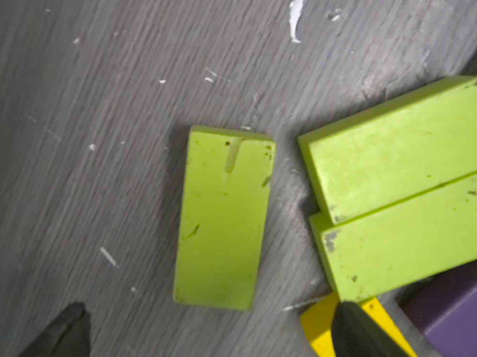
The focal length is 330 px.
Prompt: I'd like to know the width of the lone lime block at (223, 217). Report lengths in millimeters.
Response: 29

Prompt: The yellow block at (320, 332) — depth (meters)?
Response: 0.121

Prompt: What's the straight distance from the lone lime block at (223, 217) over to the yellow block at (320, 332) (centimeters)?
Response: 5.6

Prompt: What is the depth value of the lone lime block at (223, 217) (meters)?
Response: 0.112

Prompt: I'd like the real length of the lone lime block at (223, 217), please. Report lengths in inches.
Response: 2.4

